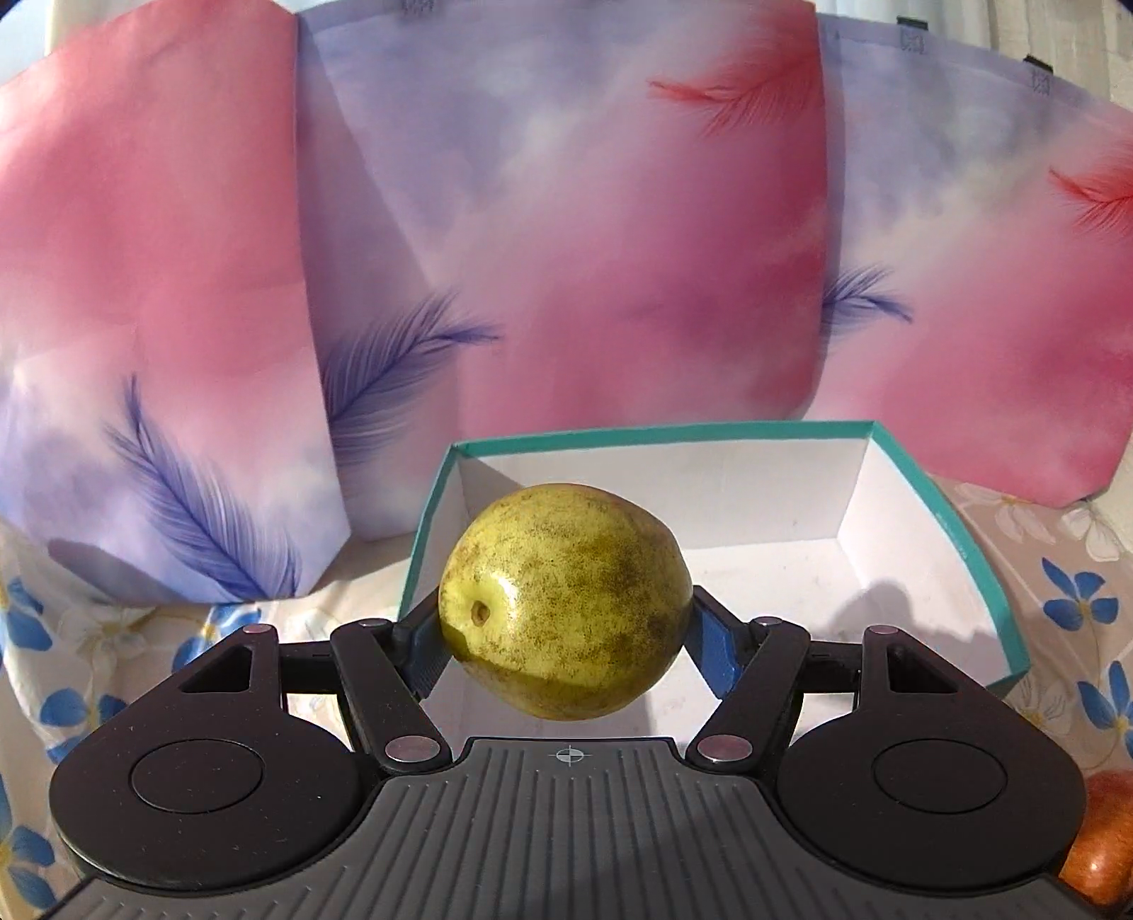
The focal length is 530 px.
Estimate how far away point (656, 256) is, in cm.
34.4
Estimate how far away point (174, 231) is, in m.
0.231
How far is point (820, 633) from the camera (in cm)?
30.5
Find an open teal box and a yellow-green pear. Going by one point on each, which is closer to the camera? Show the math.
Open teal box: at (981, 570), depth ≈ 20.7 cm
Yellow-green pear: at (565, 599), depth ≈ 10.5 cm
Comparison: 10.5 < 20.7
Closer: yellow-green pear
